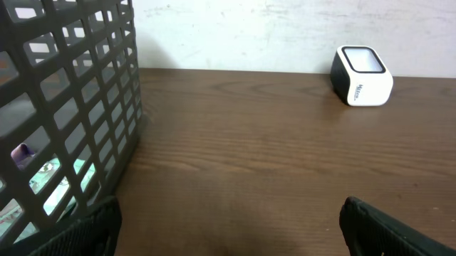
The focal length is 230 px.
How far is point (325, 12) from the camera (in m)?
0.511
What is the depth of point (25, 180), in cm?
12.1
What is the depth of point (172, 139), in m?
0.363
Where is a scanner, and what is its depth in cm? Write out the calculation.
Position in the image: (361, 75)
Opposite edges: (330, 76), (391, 76)
Size in the image = 391 - 330 = 61 px
Physical size ≈ 11.9 cm
Depth = focal length × physical size / size in the image = 230 × 11.9 / 61 = 44.9 cm
